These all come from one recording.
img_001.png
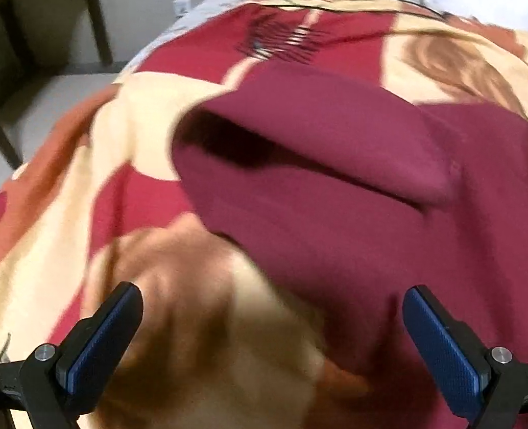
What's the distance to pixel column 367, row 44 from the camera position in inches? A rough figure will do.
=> Measured from the camera, pixel column 367, row 44 is 12 in away.
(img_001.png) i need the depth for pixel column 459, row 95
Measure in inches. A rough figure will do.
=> The depth of pixel column 459, row 95 is 10 in.
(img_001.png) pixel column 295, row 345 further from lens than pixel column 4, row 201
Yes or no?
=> no
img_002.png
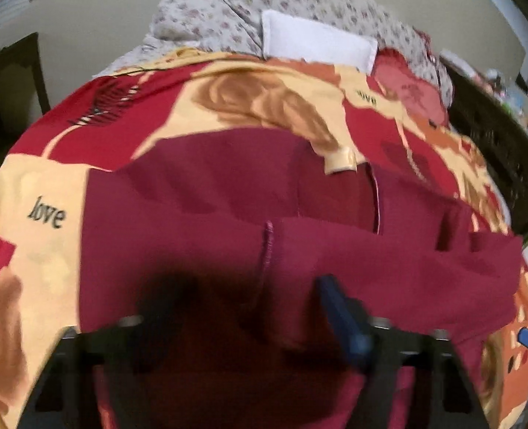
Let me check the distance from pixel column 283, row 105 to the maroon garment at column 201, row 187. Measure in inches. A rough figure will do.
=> The actual distance between pixel column 283, row 105 and the maroon garment at column 201, row 187 is close to 8 in.
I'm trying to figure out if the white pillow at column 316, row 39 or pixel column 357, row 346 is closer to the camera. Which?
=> The white pillow at column 316, row 39 and pixel column 357, row 346 differ in depth, and the closer of them is pixel column 357, row 346.
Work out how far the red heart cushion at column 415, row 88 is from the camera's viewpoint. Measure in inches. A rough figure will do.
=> The depth of the red heart cushion at column 415, row 88 is 25 in.
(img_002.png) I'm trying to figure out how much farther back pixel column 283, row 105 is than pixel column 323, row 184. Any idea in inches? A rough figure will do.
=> Compared with pixel column 323, row 184, pixel column 283, row 105 is farther from the lens by 4 in.
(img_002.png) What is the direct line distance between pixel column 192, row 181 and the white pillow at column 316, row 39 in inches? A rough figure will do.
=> As the crow flies, pixel column 192, row 181 to the white pillow at column 316, row 39 is 28 in.
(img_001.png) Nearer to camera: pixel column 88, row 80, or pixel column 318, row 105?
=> Comparing pixel column 88, row 80 and pixel column 318, row 105, the smaller distance from the camera belongs to pixel column 318, row 105.
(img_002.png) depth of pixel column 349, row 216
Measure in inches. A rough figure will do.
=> The camera sees pixel column 349, row 216 at a depth of 7 in.
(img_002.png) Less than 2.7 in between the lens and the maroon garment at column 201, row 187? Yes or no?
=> no
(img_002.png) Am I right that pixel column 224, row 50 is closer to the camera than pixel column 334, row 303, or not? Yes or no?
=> no
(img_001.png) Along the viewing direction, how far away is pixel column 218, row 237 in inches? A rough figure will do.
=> The camera sees pixel column 218, row 237 at a depth of 7 in.
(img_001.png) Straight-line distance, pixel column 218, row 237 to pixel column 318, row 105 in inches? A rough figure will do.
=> Taking depth into account, pixel column 218, row 237 and pixel column 318, row 105 are 4 in apart.
